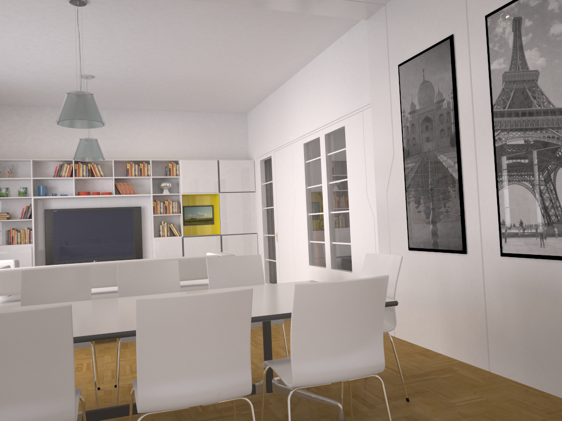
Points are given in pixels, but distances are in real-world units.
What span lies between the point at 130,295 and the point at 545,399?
2.95m

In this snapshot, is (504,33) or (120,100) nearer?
(504,33)

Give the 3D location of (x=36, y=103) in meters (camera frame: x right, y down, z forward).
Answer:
(-4.34, -1.72, 8.63)

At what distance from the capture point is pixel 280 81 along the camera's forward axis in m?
7.99

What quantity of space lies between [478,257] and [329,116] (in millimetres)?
3311

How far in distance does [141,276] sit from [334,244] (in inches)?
130

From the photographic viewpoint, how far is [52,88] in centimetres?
779

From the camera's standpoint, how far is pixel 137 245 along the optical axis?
9.13 metres

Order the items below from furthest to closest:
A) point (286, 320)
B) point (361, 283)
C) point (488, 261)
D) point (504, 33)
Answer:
point (286, 320) → point (488, 261) → point (504, 33) → point (361, 283)

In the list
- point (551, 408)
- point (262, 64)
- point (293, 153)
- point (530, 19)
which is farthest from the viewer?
point (293, 153)

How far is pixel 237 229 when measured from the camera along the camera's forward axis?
9577 mm

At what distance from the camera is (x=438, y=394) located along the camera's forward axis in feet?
10.6

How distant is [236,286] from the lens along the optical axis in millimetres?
4044

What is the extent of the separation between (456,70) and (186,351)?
3125mm

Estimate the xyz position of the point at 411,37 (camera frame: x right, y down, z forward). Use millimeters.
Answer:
(1203, -1498, 4472)

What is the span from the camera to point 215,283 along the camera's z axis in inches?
157

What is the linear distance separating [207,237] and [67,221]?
251 centimetres

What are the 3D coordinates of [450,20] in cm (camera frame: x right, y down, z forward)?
(139, -147, 397)

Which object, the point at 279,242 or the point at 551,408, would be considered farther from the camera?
the point at 279,242

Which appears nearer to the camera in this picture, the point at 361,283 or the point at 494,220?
the point at 361,283

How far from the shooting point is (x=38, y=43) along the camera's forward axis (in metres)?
5.92

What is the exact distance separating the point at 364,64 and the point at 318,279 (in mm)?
3076

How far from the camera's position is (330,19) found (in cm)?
559
